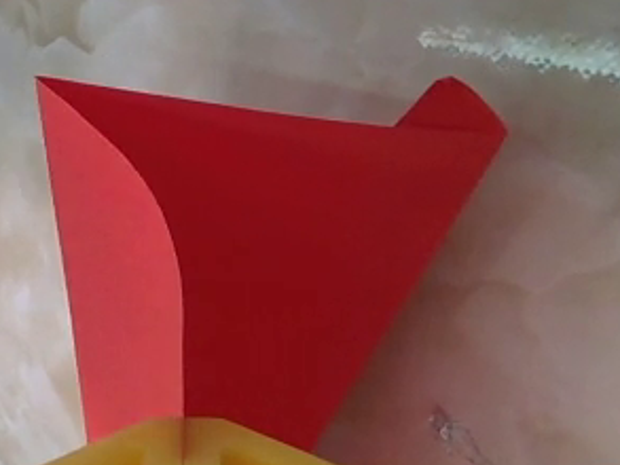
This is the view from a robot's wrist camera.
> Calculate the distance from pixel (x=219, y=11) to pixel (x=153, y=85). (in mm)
30 mm
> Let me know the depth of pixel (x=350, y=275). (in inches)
4.7 in
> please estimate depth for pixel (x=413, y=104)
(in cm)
15.1 cm
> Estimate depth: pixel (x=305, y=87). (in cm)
16.8 cm
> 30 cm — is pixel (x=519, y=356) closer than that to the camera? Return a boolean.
true
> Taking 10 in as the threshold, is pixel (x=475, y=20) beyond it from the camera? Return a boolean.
false
